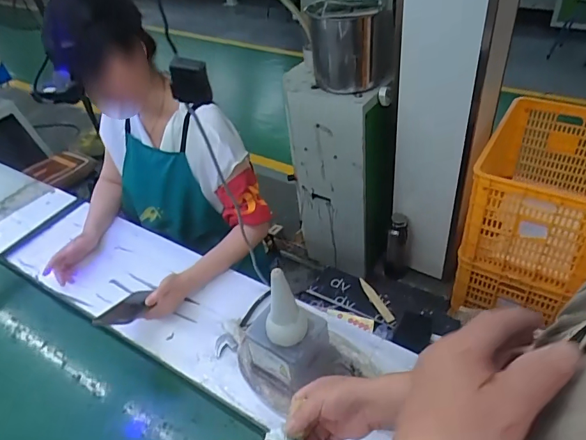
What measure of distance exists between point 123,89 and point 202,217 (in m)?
0.363

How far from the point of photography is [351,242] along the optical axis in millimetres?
1929

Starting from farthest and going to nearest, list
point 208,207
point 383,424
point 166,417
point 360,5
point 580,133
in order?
1. point 580,133
2. point 360,5
3. point 208,207
4. point 166,417
5. point 383,424

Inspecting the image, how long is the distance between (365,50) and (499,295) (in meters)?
1.009

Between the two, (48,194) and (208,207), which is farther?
(48,194)

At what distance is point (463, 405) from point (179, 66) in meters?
0.490

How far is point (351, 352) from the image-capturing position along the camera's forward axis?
820 millimetres

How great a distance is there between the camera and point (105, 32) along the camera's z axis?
2.987 ft

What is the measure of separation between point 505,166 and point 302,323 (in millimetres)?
1455

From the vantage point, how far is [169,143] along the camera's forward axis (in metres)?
1.073

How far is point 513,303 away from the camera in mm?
1536

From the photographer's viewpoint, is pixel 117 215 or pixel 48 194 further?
pixel 48 194

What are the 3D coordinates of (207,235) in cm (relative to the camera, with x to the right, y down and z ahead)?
(-23.2, 4.1, 120.0)

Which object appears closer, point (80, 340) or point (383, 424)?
point (383, 424)

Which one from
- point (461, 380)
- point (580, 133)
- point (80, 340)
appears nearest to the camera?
point (461, 380)

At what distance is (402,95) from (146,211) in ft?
3.195

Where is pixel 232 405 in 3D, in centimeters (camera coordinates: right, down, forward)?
(-10.8, 33.8, 79.3)

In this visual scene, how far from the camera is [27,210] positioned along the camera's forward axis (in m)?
1.372

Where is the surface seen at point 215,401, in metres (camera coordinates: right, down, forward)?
(-0.143, 0.340, 0.819)

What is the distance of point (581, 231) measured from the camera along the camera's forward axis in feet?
3.937

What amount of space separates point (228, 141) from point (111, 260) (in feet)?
1.407

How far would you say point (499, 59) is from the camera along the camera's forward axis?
1407 millimetres

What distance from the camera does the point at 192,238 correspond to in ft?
3.950
